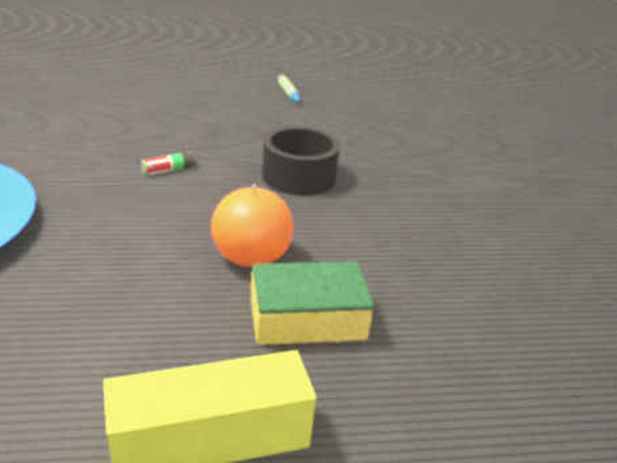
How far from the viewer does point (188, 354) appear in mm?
524

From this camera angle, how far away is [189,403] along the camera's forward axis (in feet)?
1.36

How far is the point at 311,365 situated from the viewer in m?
0.53

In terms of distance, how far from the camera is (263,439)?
0.44 metres

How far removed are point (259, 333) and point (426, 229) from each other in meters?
0.27

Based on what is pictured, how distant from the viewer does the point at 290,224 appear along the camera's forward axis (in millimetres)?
614

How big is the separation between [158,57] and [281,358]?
0.81 metres

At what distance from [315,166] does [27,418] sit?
414 mm

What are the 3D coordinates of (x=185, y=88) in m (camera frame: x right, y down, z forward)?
(-0.195, -0.226, 1.010)

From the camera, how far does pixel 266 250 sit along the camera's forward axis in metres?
0.60

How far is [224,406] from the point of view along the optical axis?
0.41m

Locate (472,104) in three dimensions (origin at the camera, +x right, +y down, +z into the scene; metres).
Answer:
(0.269, -0.207, 1.053)

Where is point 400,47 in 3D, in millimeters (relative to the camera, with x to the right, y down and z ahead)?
(184, -366, 1282)

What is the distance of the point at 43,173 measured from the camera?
751mm

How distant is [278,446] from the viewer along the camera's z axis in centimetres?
44.6
